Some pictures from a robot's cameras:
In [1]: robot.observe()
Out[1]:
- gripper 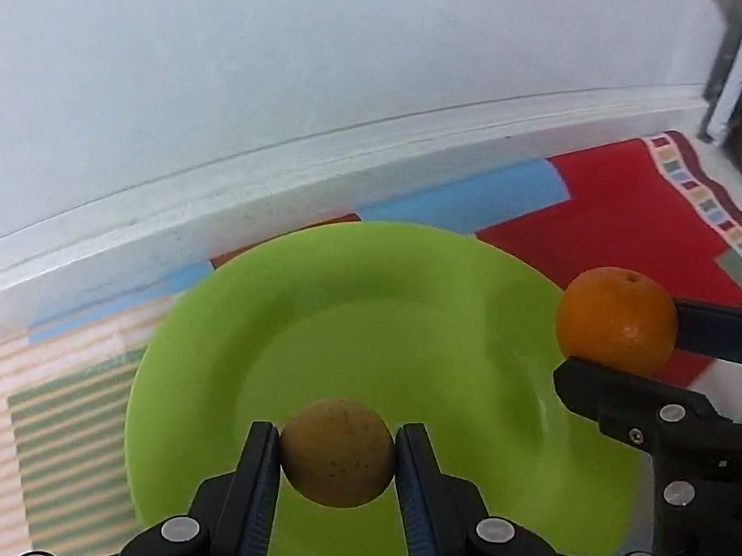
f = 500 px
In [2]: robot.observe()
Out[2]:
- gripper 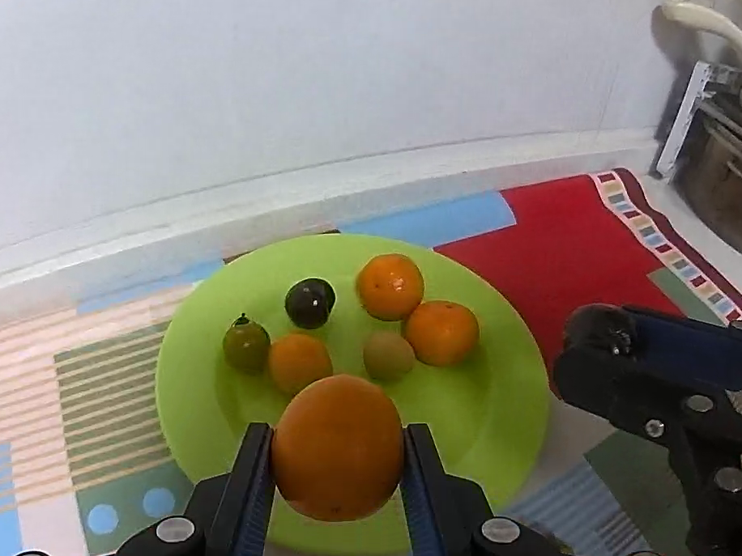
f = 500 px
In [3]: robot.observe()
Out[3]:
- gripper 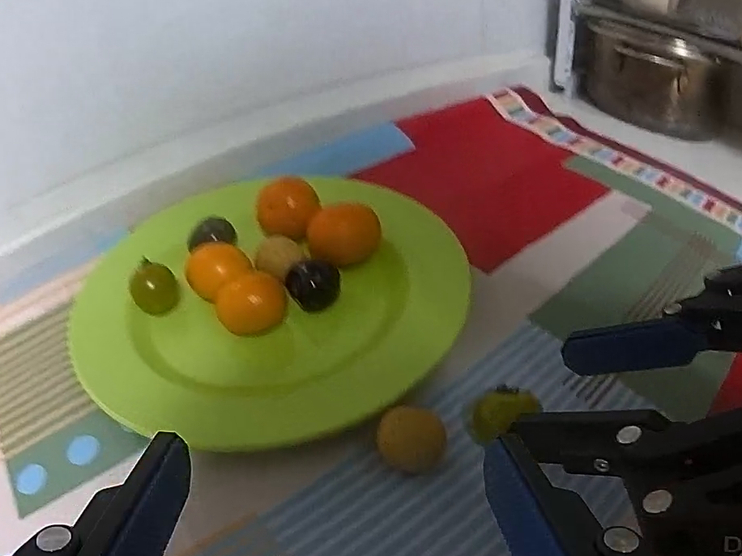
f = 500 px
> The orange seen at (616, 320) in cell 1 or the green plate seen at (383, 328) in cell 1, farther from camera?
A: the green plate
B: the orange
A
